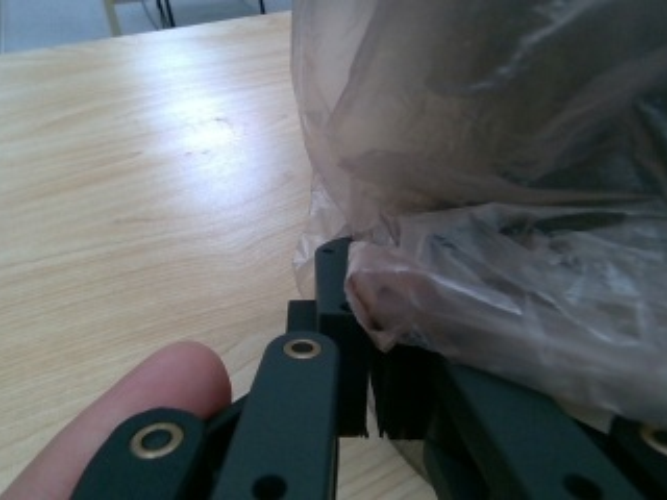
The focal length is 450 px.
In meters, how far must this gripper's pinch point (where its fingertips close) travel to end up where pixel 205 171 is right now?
0.176

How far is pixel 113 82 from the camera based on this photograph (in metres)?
0.330

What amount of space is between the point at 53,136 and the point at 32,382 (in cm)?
17.6

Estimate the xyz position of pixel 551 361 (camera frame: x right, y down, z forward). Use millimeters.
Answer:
(29, 15, 61)

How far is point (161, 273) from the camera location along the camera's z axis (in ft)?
0.684

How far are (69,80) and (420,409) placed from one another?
1.192ft

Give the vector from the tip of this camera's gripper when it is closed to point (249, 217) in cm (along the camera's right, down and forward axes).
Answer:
(-5.0, -2.5, 12.3)

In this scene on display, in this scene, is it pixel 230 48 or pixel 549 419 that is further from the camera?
pixel 230 48

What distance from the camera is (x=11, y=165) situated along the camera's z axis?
0.840ft

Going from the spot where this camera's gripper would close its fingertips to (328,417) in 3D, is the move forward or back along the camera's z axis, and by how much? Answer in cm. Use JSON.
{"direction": "back", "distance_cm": 5.7}

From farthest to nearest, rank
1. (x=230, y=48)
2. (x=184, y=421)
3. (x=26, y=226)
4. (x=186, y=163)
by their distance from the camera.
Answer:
1. (x=230, y=48)
2. (x=186, y=163)
3. (x=26, y=226)
4. (x=184, y=421)

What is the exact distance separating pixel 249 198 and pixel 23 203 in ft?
0.394

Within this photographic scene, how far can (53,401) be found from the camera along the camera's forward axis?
6.48 inches

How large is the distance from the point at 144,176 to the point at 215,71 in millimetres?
135

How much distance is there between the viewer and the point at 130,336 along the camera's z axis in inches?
7.28

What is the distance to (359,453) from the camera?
0.158 metres

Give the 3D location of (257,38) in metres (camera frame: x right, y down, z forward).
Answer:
(-0.067, -0.187, 0.396)

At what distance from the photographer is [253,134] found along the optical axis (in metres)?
0.291

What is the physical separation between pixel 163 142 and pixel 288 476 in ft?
0.883

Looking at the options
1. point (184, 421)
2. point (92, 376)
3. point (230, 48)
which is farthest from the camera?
point (230, 48)

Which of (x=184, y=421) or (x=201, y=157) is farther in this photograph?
(x=201, y=157)

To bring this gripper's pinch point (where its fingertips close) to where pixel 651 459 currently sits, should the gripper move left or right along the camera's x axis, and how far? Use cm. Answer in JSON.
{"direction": "right", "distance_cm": 3.0}

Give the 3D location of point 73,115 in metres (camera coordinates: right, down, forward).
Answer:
(-0.174, -0.090, 0.296)

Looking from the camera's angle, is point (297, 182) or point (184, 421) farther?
point (297, 182)

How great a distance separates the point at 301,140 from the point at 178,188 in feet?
0.275

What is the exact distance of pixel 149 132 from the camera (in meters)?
0.286

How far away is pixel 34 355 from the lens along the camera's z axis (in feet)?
0.579
